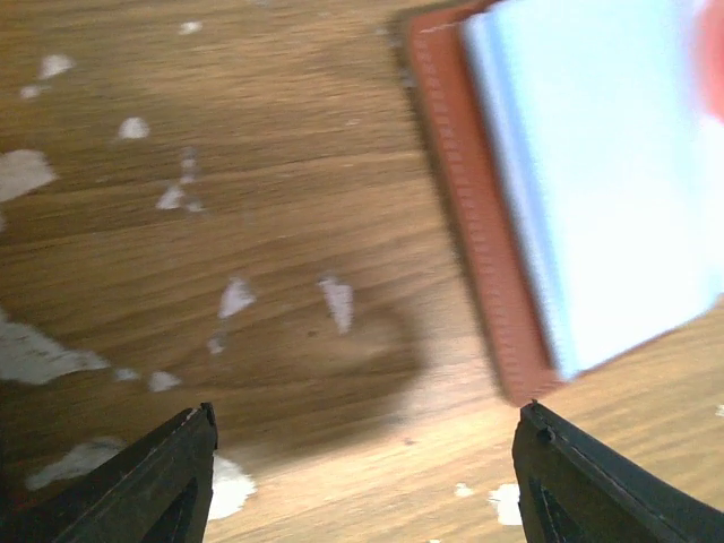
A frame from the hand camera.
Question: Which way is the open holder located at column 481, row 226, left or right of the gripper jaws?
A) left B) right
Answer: B)

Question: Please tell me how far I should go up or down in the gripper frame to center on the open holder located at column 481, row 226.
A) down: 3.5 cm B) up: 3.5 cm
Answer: B)

